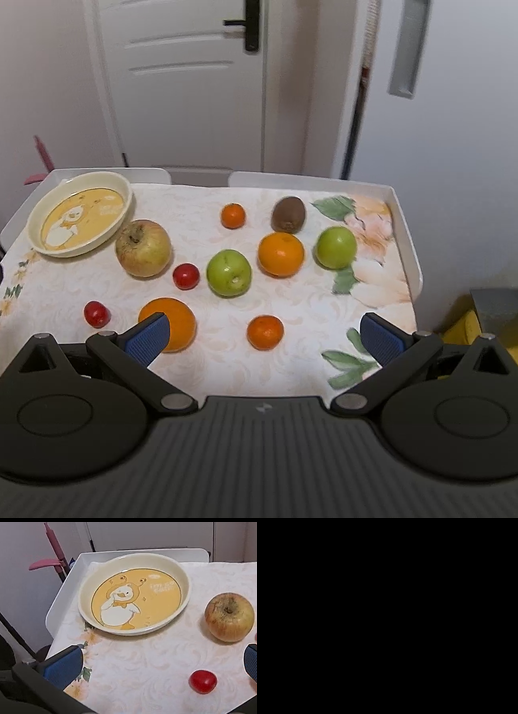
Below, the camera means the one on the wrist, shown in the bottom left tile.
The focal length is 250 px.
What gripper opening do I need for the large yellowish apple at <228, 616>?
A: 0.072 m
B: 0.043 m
A
